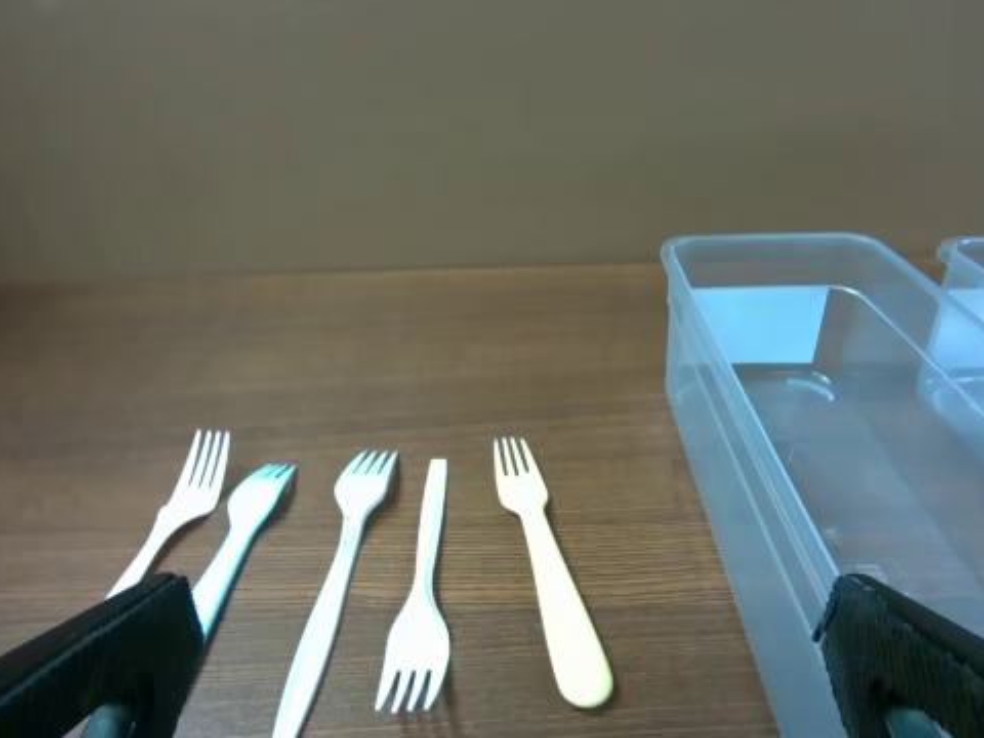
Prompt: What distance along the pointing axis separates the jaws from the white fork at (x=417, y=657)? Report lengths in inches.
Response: 4.9

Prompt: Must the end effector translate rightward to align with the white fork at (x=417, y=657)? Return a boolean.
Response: false

